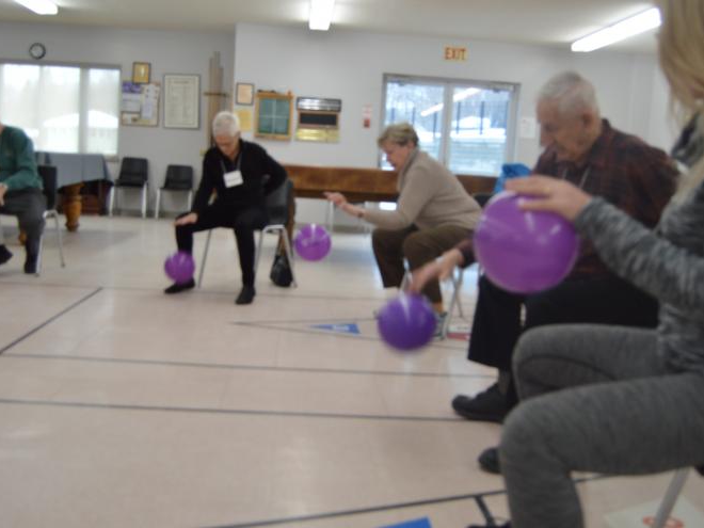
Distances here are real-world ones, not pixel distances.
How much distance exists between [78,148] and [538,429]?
410 inches

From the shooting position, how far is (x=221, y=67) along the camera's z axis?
10.1 metres

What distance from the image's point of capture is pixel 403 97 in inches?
389

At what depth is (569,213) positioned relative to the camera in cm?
101

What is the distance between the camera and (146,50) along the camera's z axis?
10051 mm

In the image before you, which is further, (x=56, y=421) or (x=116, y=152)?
(x=116, y=152)

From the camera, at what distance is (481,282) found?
251 cm

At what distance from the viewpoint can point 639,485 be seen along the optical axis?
194 centimetres

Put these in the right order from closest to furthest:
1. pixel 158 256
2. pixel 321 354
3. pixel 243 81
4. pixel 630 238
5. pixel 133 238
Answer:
pixel 630 238 → pixel 321 354 → pixel 158 256 → pixel 133 238 → pixel 243 81

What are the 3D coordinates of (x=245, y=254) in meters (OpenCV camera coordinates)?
(-0.69, -0.06, 4.43)

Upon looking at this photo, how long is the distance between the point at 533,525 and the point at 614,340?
391mm

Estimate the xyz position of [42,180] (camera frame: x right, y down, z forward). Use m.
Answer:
(-2.40, -0.64, 5.27)

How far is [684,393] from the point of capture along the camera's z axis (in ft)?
3.13

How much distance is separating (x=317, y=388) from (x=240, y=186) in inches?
87.0

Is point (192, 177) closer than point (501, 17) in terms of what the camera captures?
No

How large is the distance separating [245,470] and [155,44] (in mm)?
9361

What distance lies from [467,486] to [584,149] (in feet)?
3.43

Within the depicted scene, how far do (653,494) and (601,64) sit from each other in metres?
9.19

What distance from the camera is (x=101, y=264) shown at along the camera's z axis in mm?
5449

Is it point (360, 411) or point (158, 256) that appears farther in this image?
point (158, 256)

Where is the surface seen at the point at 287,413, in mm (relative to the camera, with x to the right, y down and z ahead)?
(-226, 522, 2387)

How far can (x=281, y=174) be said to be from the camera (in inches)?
186

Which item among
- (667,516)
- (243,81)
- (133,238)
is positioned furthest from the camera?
(243,81)
